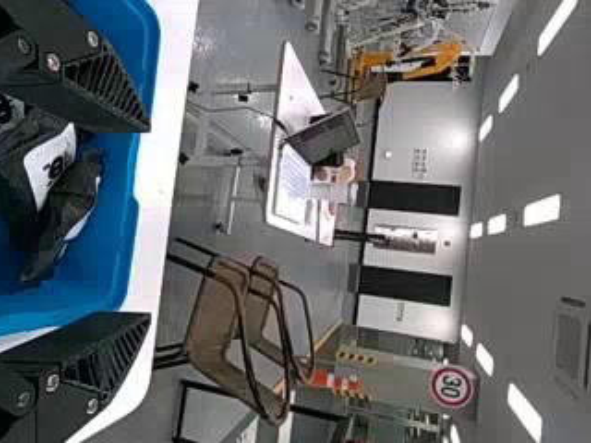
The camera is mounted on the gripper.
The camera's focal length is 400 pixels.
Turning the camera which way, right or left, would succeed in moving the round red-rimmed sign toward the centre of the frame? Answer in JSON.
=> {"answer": "right"}
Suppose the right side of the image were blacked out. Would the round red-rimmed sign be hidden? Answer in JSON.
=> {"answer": "yes"}
